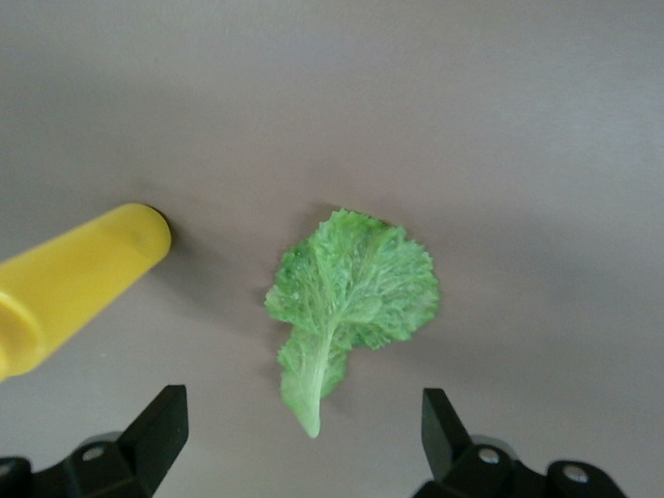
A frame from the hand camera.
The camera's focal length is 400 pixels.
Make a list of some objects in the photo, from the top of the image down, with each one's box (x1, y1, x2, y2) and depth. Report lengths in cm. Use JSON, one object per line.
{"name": "yellow plastic bottle", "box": [0, 203, 171, 381], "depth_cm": 18.3}
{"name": "green lettuce leaf", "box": [265, 210, 440, 438], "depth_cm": 27.9}

